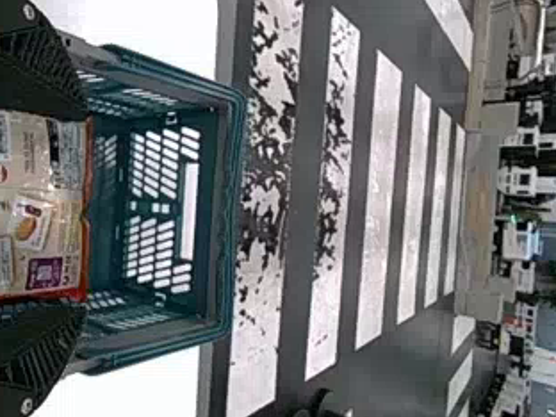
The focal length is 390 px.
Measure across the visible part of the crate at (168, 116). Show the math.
True span: about 20.2 cm
Edge pixels: (154, 61), (154, 355)
Span in the image = 355 - 61 = 294 px
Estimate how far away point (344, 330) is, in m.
2.717
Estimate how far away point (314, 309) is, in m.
2.366
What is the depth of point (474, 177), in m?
5.699
